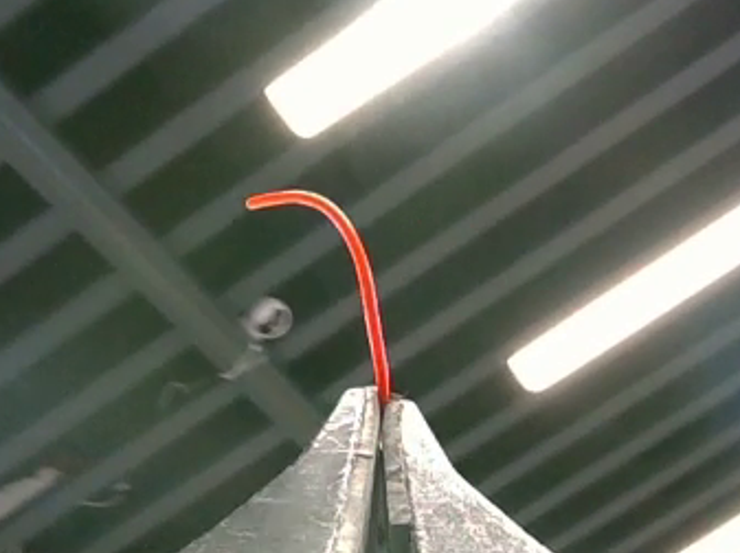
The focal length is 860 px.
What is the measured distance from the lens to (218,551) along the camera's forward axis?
0.08 metres

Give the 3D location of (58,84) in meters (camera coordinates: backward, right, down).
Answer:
(-1.212, -0.432, -0.266)

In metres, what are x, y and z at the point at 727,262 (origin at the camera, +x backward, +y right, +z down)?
(-1.652, 0.695, -0.027)

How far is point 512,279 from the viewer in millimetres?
1546

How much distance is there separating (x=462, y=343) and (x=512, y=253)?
0.22 meters

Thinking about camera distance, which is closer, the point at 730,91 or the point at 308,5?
the point at 308,5

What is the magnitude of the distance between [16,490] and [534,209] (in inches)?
42.15

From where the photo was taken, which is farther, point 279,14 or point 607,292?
point 607,292

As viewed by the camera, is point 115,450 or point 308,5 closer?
point 308,5

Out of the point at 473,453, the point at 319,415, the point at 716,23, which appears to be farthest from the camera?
the point at 473,453

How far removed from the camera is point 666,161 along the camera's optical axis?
1.52 m

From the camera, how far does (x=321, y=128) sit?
51.43 inches

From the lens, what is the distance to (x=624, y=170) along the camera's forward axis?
4.987 ft

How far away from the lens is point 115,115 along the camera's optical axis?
4.171 feet

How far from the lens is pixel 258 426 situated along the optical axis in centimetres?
161.2

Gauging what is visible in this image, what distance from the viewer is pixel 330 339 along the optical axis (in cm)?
159.9

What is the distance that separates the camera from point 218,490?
1626 millimetres

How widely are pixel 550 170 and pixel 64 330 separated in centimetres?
84.0

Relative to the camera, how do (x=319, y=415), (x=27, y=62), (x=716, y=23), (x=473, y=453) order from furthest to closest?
(x=473, y=453) > (x=319, y=415) > (x=716, y=23) > (x=27, y=62)

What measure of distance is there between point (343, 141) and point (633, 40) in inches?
19.23

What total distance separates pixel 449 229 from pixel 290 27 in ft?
1.41

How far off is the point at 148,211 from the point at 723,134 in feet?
3.23

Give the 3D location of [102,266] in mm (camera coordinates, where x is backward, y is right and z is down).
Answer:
(-1390, -428, -15)
